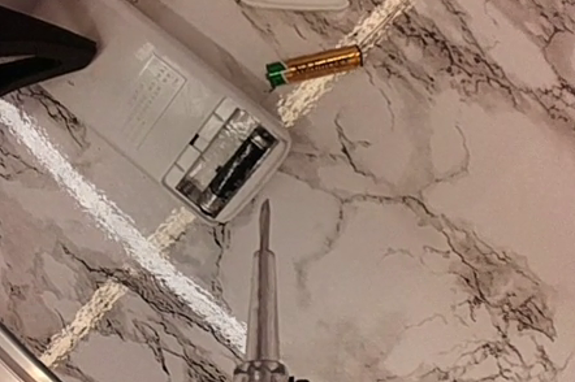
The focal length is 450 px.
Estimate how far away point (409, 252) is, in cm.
20.5
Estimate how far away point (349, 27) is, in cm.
19.5
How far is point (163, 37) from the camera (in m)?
0.183
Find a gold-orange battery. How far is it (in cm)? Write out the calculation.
Position in the image: (333, 61)
Endpoints: (267, 76), (362, 55)
Apparent span = √((362 − 267)² + (76 − 55)²) = 97 px
True span ≈ 4.3 cm
Depth = focal length × true span ÷ apparent span = 450 × 4.3 ÷ 97 = 19.9 cm
